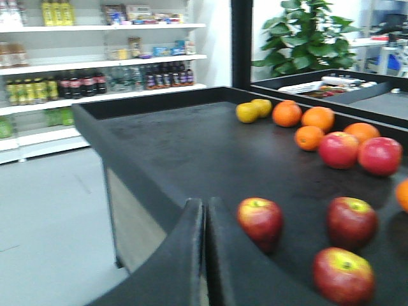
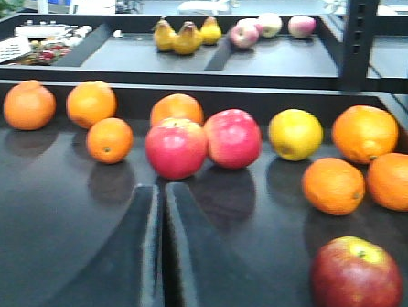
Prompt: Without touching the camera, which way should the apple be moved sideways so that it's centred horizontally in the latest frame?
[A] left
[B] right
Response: A

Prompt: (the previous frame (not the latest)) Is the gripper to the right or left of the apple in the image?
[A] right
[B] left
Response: B

